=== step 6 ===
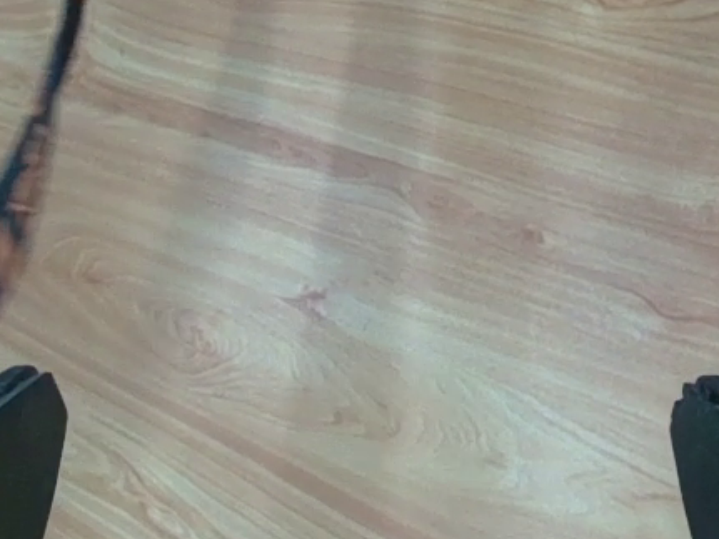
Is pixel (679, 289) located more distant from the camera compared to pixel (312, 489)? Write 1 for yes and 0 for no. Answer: 0
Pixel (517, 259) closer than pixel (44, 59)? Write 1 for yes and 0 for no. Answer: 1
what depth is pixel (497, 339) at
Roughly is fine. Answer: 17 inches.
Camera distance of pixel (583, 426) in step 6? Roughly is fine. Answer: 16 inches.
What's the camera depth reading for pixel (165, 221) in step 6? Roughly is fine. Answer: 21 inches.
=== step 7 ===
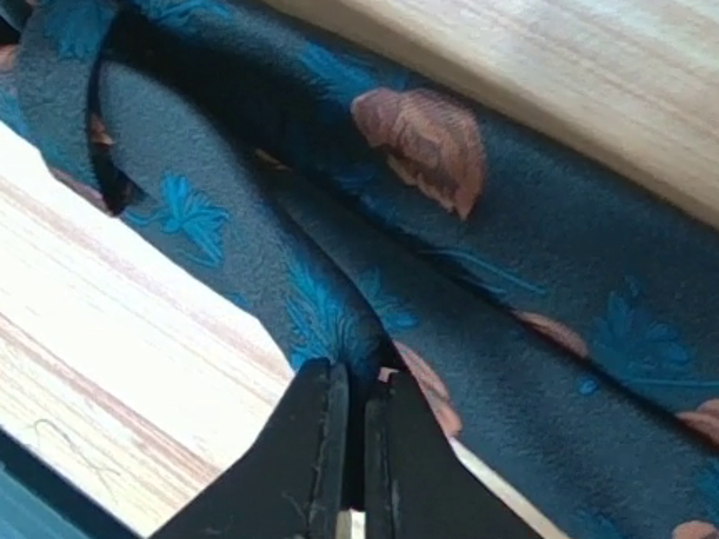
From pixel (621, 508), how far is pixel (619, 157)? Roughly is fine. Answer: 2 inches.
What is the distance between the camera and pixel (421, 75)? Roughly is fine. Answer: 6 inches.
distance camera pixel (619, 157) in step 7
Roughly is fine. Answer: 6 inches.
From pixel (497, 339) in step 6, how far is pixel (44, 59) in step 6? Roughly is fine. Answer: 12 inches.
